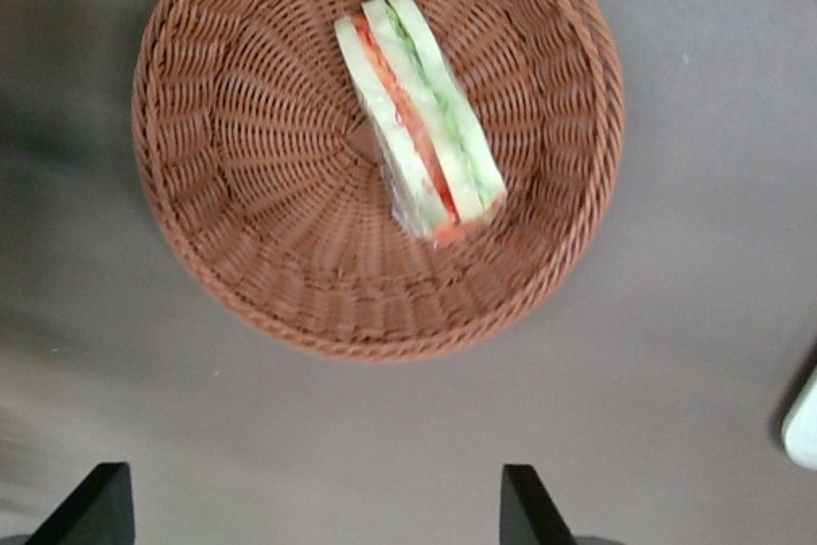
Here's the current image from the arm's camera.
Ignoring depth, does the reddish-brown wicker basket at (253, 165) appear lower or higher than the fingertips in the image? higher
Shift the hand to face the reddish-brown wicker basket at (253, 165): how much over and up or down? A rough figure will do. 65 mm left and 79 mm up
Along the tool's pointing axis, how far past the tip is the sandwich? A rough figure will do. 185 mm
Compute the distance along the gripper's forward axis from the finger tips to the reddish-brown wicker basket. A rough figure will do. 283 mm
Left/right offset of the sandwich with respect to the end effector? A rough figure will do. 41 mm right
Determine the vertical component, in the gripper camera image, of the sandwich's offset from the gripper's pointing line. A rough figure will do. 104 mm up
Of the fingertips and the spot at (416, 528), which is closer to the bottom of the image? the spot at (416, 528)
